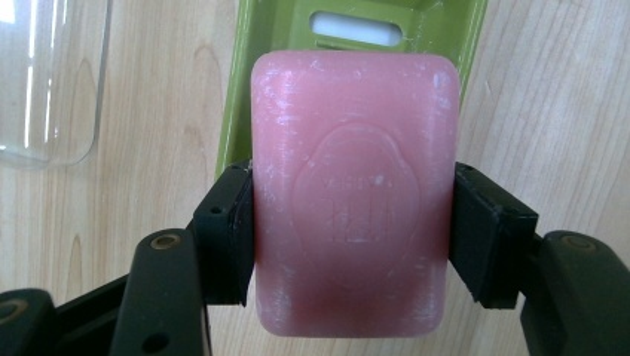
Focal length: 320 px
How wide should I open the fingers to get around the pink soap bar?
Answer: ~4.8 centimetres
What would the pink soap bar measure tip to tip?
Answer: ~7.1 centimetres
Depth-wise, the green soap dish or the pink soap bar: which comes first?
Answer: The pink soap bar
